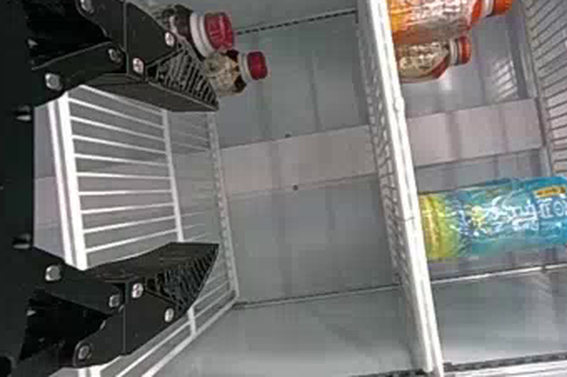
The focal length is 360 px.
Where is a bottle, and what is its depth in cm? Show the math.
Location: (497, 217)
Edge pixels: (524, 180), (533, 248)
Span in pixels = sqrt((533 - 524)^2 + (248 - 180)^2) = 69 px
Actual span ≈ 6.3 cm
Distance from the camera = focal length * actual span / span in pixels = 360 * 6.3 / 69 = 32.9 cm
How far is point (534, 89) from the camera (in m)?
0.603
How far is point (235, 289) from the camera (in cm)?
62.1
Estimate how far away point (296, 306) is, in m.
0.575
